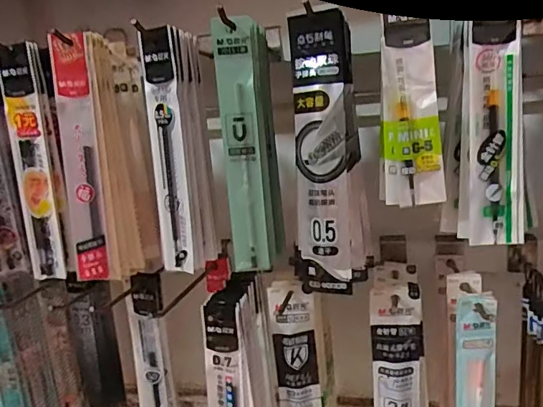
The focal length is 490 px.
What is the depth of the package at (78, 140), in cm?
35.1
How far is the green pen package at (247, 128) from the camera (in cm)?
35.9
